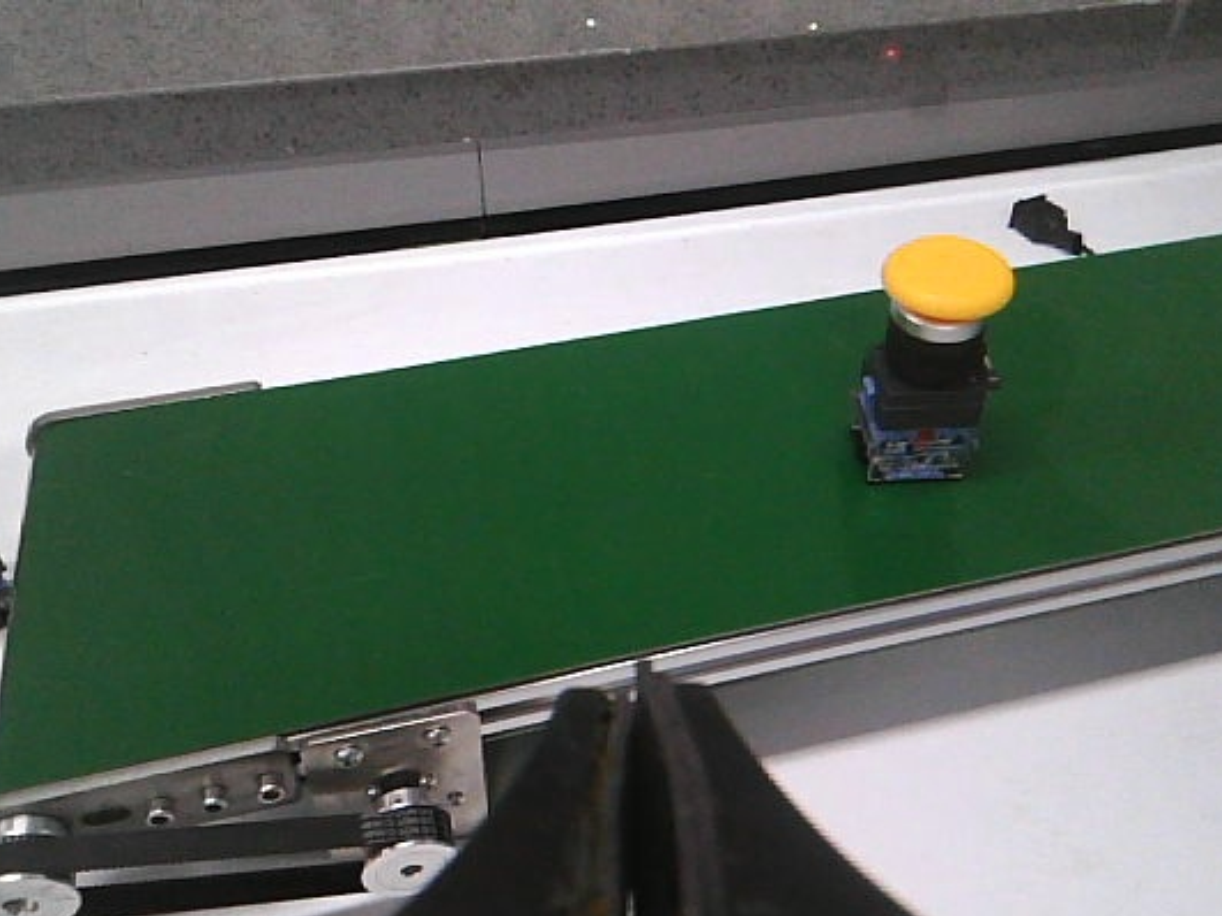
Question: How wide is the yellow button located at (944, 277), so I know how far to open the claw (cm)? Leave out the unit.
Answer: 3.6

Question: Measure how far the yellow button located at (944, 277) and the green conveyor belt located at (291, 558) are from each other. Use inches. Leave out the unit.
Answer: 8.4

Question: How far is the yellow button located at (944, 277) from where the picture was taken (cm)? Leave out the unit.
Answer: 32.5

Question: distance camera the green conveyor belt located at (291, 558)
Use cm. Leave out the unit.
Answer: 35.1

